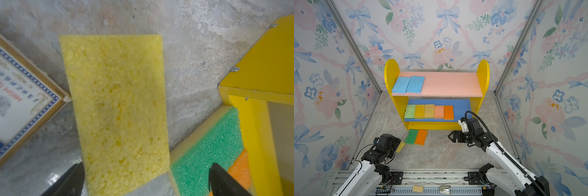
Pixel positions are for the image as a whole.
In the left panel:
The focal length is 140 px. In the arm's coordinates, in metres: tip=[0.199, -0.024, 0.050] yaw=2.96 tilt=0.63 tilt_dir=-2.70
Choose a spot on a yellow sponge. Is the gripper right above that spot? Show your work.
Yellow sponge: at (120, 112)
Going straight down, the gripper lands at: (128, 152)
Offset right in the picture ≈ -0.006 m
Offset up in the picture ≈ 0.032 m
Picture right, in the arm's axes = (cos(yaw), sin(yaw)) = (cos(2.96), sin(2.96)) = (-0.984, 0.181)
Picture up, in the arm's axes = (-sin(yaw), cos(yaw)) = (-0.181, -0.984)
Move = offset right × picture right + offset up × picture up = -0.006 × (-0.984, 0.181) + 0.032 × (-0.181, -0.984) = (0.000, -0.033) m
Target = tip + move = (0.199, -0.024) + (0.000, -0.033) = (0.199, -0.057) m
Distance to move = √(0.000² + (-0.033)²) = 0.033 m
Lined up (within 0.02 m)? 0.033 ≥ 0.02, so no
